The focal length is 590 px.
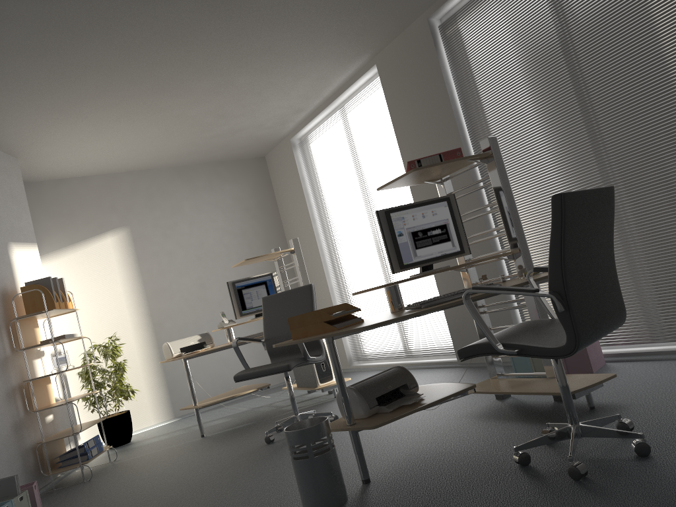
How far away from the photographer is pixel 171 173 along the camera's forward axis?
728cm

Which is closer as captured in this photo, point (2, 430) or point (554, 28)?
point (554, 28)

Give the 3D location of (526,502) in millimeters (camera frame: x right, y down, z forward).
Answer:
(678, 896, 2106)

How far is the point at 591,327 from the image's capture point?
87.4 inches

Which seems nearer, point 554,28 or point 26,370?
point 554,28

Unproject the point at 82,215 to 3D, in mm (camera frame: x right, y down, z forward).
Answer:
(-2915, -434, 6688)

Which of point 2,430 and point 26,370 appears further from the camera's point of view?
point 26,370

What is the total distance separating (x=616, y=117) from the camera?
369 cm

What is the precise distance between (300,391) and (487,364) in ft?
10.3

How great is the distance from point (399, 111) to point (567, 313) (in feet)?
11.8

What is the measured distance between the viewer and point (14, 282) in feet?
16.6

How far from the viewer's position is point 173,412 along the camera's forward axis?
6749mm

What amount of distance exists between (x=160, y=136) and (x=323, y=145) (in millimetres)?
1814

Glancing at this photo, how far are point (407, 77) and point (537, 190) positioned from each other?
1641 millimetres

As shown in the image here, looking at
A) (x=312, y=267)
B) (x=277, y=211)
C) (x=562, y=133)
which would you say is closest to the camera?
(x=562, y=133)

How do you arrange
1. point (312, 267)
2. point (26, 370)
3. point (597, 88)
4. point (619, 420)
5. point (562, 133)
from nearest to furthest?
1. point (619, 420)
2. point (597, 88)
3. point (562, 133)
4. point (26, 370)
5. point (312, 267)

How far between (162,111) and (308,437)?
12.9 feet

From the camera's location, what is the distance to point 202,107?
5667mm

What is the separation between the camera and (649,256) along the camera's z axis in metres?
3.67

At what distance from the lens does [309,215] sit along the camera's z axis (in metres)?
7.18

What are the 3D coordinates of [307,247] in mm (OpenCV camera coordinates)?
(-379, -79, 7381)

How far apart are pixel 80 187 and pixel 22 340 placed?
247 cm

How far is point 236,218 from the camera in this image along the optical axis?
7.58m
